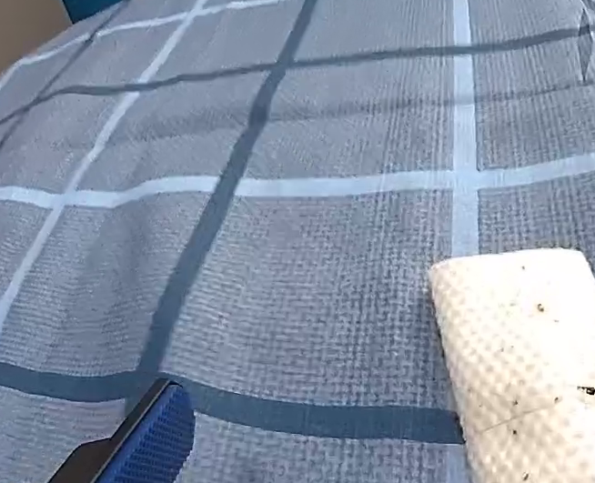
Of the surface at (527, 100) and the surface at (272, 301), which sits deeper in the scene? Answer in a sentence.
It's the surface at (527, 100).
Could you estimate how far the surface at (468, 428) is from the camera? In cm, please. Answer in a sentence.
I'd say 13.9cm.
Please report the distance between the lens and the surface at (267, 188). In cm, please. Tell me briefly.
Close to 24.1cm.
